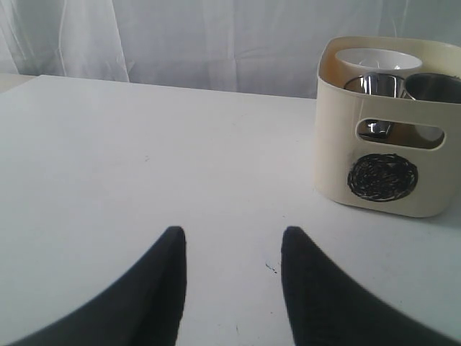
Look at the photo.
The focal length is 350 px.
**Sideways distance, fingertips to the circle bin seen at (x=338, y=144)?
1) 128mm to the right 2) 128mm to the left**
1

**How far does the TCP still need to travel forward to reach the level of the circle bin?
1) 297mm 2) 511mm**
1

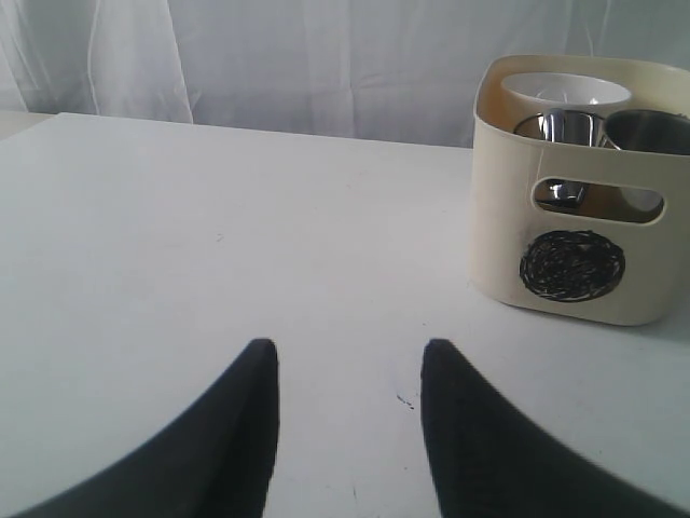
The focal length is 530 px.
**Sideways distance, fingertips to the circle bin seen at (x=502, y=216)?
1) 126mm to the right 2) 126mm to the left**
1

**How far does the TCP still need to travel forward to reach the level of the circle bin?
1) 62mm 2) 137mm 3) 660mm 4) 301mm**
4

